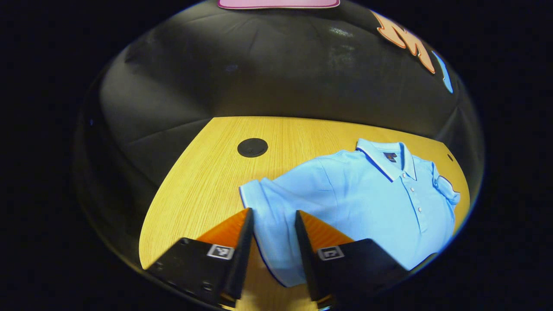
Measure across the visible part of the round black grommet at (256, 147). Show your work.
Actual size ≈ 5.6 cm
Edges: (237, 149), (267, 146)
Apparent size = sqrt((267 - 237)^2 + (149 - 146)^2) = 30 px
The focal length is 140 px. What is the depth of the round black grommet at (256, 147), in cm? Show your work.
Depth = focal length * actual size / apparent size = 140 * 5.6 / 30 = 26.1 cm
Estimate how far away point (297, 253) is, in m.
0.104
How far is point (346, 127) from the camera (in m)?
0.299
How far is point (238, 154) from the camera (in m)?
0.235
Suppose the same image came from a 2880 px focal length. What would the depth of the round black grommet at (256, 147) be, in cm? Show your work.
Depth = focal length * actual size / apparent size = 2880 * 5.6 / 30 = 537.6 cm
